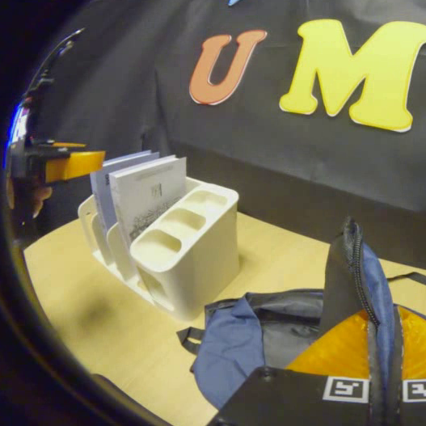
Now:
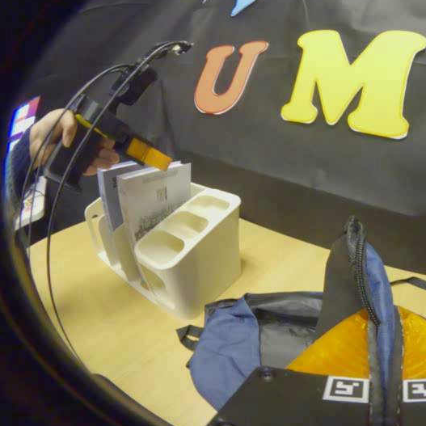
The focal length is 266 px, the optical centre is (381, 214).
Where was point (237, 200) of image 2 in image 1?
[234, 195]
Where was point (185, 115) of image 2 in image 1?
[180, 106]
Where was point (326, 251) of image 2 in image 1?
[326, 247]
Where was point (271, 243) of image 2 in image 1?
[269, 237]
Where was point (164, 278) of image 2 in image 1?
[161, 279]
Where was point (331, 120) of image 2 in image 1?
[331, 112]
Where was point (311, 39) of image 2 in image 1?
[312, 28]
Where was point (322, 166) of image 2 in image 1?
[322, 158]
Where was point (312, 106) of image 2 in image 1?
[312, 96]
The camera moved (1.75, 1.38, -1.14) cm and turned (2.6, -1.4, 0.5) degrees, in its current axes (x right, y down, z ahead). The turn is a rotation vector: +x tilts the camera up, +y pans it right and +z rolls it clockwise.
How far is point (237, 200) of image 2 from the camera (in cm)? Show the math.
In image 1: (234, 195)
Lens distortion: too large to triangulate
Estimated depth ≈ 47.0 cm
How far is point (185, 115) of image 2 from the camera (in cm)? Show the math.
In image 1: (180, 106)
Lens distortion: too large to triangulate
Estimated depth ≈ 76.7 cm
